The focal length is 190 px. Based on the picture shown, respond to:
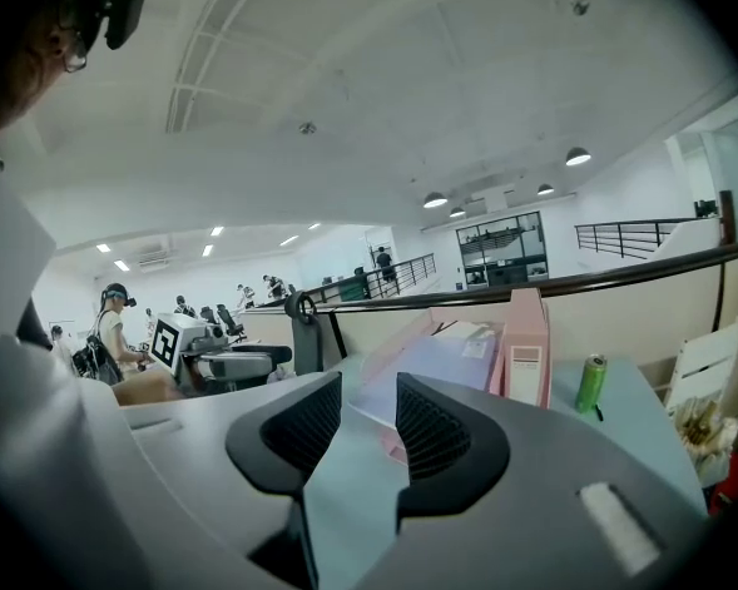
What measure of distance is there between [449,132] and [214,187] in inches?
165.02

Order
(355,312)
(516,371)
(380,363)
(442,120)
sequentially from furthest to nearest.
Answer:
(442,120), (355,312), (380,363), (516,371)

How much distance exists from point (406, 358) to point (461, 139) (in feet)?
15.698

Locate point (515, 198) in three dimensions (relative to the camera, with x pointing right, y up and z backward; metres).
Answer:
(4.801, 3.069, -4.754)

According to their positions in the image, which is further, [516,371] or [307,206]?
[307,206]

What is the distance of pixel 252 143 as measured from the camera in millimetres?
1907

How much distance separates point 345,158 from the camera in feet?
10.035

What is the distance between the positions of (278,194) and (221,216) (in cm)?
92.4

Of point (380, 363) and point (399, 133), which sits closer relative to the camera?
point (380, 363)

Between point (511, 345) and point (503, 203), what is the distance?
6998mm

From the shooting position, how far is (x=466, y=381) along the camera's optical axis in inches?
10.76

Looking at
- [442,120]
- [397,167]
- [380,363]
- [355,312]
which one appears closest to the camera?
[380,363]

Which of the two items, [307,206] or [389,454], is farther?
[307,206]

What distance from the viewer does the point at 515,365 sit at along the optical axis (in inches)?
8.70

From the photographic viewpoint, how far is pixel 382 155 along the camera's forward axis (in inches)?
129.37

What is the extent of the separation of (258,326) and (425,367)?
1.822 meters

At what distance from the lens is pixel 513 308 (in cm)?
29.8

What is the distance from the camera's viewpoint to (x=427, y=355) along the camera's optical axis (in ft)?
1.270

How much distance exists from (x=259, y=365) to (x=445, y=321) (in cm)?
48.9

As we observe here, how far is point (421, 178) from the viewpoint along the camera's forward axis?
4431mm

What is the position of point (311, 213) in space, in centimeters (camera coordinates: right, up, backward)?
(-101.2, 141.7, -303.5)

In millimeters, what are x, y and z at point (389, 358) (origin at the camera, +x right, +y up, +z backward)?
(44, -140, -403)

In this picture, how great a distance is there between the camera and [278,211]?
2.564m
